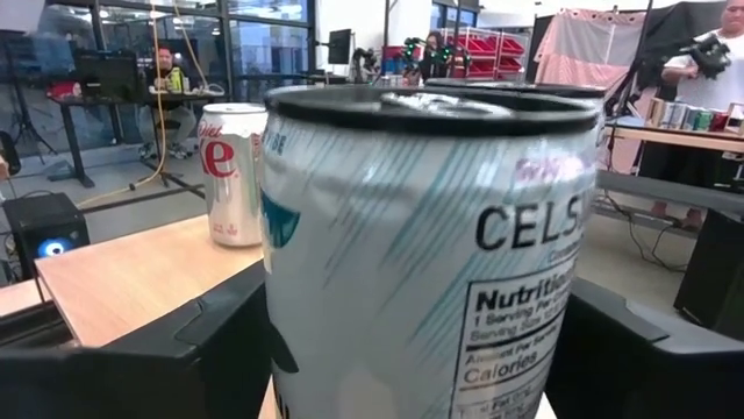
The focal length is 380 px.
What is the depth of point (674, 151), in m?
2.174
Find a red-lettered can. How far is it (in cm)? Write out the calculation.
Position in the image: (234, 121)
Opposite edges: (225, 244), (233, 104)
Size in the image = sqrt((233 - 225)^2 + (244 - 104)^2) = 140 px
True size ≈ 12.1 cm
Depth = focal length * true size / size in the image = 380 * 12.1 / 140 = 32.8 cm
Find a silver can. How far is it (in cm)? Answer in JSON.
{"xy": [427, 186], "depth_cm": 5.1}
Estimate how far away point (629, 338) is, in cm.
6.1
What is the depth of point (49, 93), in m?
3.119
